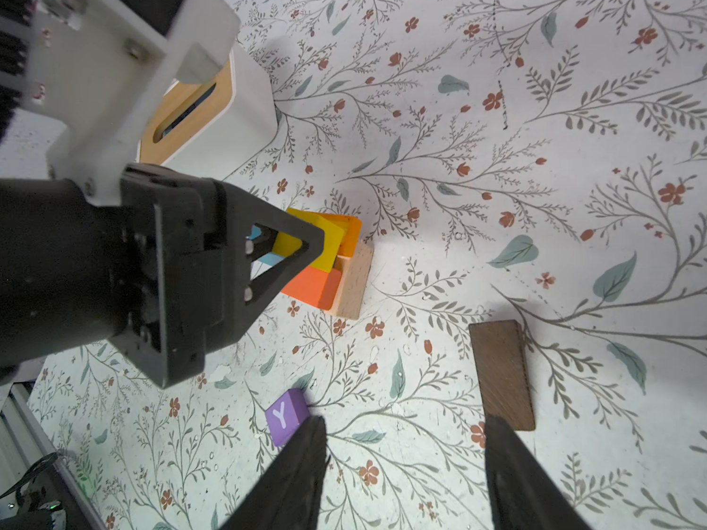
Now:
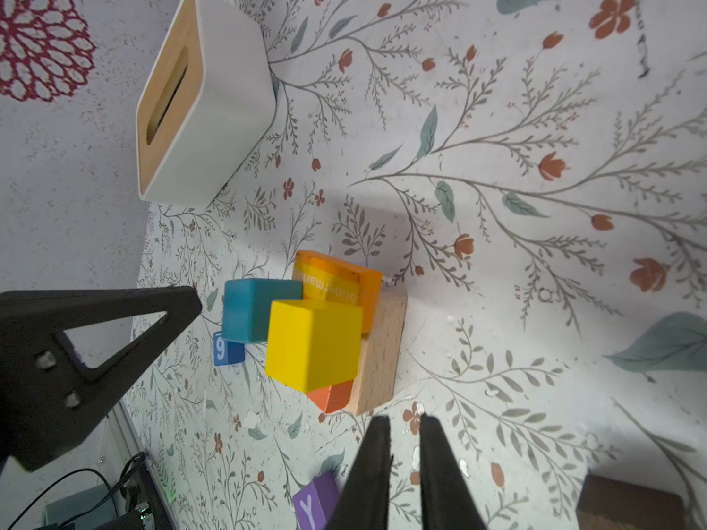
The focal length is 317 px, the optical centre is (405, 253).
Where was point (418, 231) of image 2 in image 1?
[384, 208]
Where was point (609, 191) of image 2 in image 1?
[490, 181]
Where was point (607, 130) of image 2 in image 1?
[489, 152]
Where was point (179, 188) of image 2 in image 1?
hidden
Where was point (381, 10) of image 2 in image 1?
[368, 80]
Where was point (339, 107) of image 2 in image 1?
[331, 133]
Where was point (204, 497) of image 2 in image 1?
[145, 468]
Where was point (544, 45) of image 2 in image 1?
[461, 110]
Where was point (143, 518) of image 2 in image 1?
[53, 515]
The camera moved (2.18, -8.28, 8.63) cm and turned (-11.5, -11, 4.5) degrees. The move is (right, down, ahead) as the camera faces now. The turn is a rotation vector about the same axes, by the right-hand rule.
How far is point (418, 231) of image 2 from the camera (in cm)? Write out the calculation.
In image 1: (384, 208)
Lens distortion: small
With the camera's turn undone = (384, 208) rotated by (11.5, 11, -4.5) degrees = (439, 139)
Shift in y = 139 - 231 = -92 px
Pixels from centre = 139 - 253 = -114 px
Depth = (focal length × move down - pixels from centre × move ahead) / shift = (317 × (-8.28) - (-114) × 8.63) / (-92) = (-2624.76 - (-983.82)) / (-92) = -1640.94 / (-92) = 17.8 cm
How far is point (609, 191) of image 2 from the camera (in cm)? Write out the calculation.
In image 1: (490, 181)
Lens distortion: small
With the camera's turn undone = (490, 181) rotated by (11.5, 11, -4.5) degrees = (560, 91)
Shift in y = 91 - 191 = -100 px
Pixels from centre = 91 - 253 = -162 px
Depth = (focal length × move down - pixels from centre × move ahead) / shift = (317 × (-8.28) - (-162) × 8.63) / (-100) = (-2624.76 - (-1398.06)) / (-100) = -1226.7 / (-100) = 12.3 cm
